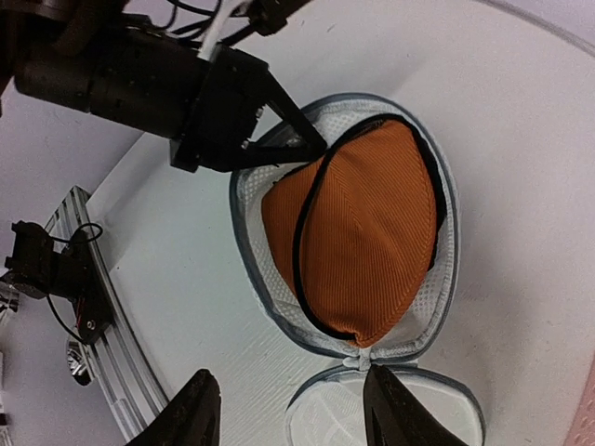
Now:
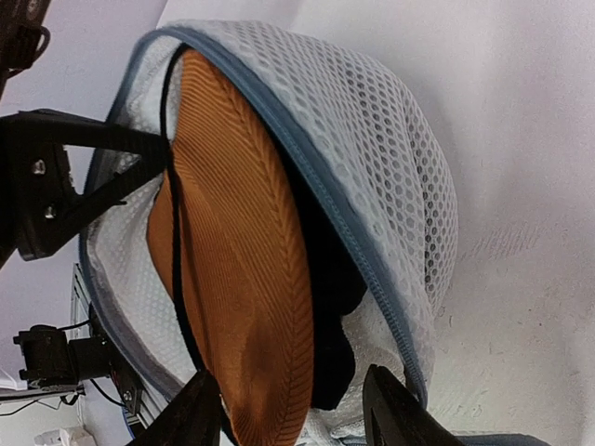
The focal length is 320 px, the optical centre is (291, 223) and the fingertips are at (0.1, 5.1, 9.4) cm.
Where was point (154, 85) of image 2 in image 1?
[337, 117]
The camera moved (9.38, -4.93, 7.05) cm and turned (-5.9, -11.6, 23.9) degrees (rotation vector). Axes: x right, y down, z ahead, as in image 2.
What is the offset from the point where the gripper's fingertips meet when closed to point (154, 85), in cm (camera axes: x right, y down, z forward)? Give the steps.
In image 1: (337, 117)
Lens distortion: too large to triangulate
Estimated depth ≈ 11.9 cm
Right of the camera ≈ -5.8 cm
Down from the camera ≈ -5.9 cm
Offset = (right, down, depth) - fingertips = (-5.8, -5.9, 11.9) - (0.1, 5.1, 9.4) = (-5.9, -11.0, 2.5) cm
If I closed now, would that point be between the fingertips? no
